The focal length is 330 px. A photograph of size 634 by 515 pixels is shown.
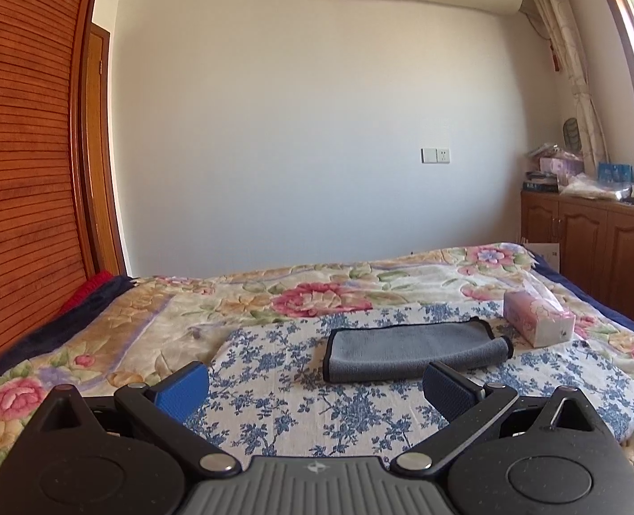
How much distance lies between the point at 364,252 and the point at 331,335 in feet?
4.488

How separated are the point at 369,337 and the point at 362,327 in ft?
0.262

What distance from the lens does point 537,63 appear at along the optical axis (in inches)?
63.70

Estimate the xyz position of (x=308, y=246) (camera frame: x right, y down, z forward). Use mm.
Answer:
(-50, -66, 1931)

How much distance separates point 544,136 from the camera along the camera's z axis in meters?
1.733

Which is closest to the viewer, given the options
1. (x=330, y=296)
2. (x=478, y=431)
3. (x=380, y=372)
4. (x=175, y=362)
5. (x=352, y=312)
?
(x=478, y=431)

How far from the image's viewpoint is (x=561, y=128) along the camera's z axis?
1709 millimetres

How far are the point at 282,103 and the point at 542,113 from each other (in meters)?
1.686

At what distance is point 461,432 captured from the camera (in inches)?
2.61

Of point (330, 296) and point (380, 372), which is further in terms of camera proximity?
point (330, 296)

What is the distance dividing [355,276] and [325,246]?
2.904 ft

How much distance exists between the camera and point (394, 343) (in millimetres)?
559

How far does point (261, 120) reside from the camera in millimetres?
1769

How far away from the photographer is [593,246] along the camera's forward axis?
1.178 meters

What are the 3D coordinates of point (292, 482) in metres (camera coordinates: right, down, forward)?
(-0.005, 0.041, 0.052)

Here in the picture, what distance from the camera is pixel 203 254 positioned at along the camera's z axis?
1941 mm

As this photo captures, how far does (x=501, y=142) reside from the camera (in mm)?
1767

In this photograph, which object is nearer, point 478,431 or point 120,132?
point 478,431

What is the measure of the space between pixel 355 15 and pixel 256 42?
0.609 m

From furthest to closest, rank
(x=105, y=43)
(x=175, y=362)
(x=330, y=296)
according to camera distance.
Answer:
(x=105, y=43) → (x=330, y=296) → (x=175, y=362)

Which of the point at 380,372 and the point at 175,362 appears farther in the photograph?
the point at 175,362

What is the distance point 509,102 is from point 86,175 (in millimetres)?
2256

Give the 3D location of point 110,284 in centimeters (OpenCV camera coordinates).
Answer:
(-66.1, 7.3, 91.7)
